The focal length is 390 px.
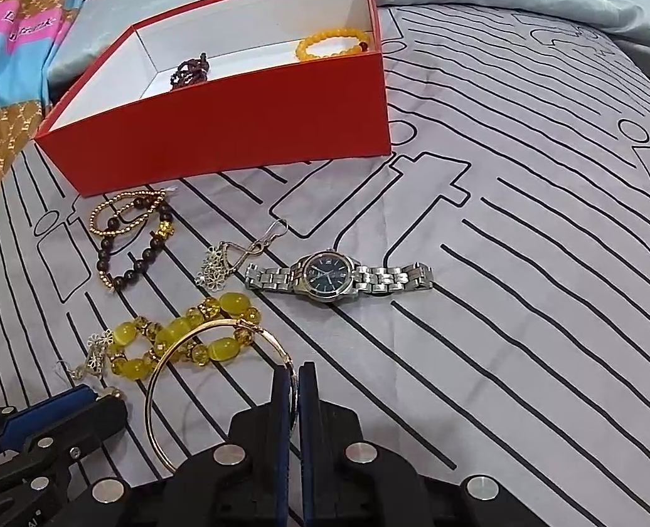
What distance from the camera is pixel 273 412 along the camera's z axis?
9.3cm

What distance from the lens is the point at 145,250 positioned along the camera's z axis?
20.4 cm

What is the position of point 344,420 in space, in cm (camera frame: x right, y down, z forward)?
(0.5, 3.9, 9.1)

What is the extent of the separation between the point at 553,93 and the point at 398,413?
0.244 metres

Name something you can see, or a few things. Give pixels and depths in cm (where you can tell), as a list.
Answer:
- gold bangle [193, 363]
- wristwatch [334, 275]: 17.2 cm
- grey striped bedspread [576, 300]: 15.1 cm
- orange bead bracelet [331, 46]

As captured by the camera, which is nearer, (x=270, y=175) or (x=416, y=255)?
(x=416, y=255)

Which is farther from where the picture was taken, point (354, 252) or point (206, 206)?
point (206, 206)

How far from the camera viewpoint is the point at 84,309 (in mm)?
198

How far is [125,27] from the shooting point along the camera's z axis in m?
0.376

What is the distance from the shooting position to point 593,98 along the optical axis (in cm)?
21.9

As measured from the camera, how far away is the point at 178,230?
0.215 metres

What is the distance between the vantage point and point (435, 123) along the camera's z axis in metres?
0.224

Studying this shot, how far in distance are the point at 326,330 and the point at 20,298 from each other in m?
0.220

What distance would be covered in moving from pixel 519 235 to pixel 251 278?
5.25 inches

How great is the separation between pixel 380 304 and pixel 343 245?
3.6 centimetres

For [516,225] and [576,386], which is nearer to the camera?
[576,386]

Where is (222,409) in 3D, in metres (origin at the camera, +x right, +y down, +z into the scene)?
(-0.044, 0.063, 0.156)

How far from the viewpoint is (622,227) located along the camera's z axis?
16.3 cm
